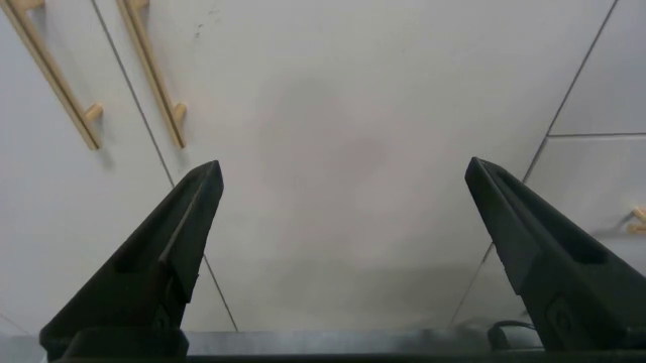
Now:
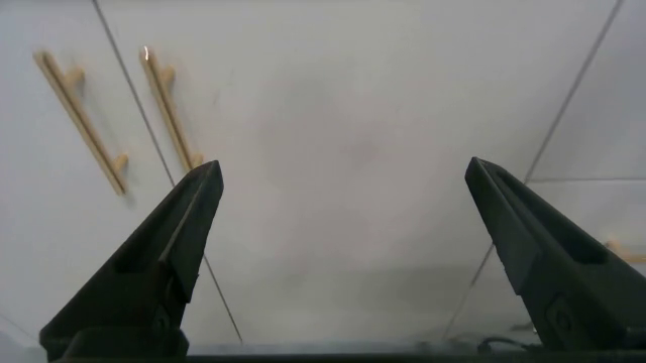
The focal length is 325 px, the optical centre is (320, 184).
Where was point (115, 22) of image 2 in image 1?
out of view
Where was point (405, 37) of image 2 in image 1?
[409, 14]
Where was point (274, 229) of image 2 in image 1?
[274, 222]
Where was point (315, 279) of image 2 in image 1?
[316, 276]
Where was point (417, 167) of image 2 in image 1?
[421, 155]
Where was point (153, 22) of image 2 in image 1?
out of view
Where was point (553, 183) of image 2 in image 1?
[561, 170]
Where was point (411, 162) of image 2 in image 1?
[415, 149]
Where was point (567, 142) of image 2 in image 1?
[576, 127]
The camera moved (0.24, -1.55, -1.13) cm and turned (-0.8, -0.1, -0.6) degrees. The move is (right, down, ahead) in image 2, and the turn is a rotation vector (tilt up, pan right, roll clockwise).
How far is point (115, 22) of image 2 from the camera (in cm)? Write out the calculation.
In image 1: out of view, so can't triangulate
Depth by eye ~ 22.9 cm
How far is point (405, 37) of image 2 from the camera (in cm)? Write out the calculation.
In image 1: (409, 14)
Lens distortion: small
Corrected for the turn = (409, 14) rotated by (0.8, 0.1, 0.6) degrees = (412, 9)
Disparity in y = 9 - 37 = -28 px
Pixels from centre = 9 - 184 = -175 px
Depth = (focal length * move down - pixels from centre * move ahead) / disparity = (325 * (-1.55) - (-175) * (-1.13)) / (-28) = (-503.75 - 197.75) / (-28) = -701.5 / (-28) = 25.1 cm
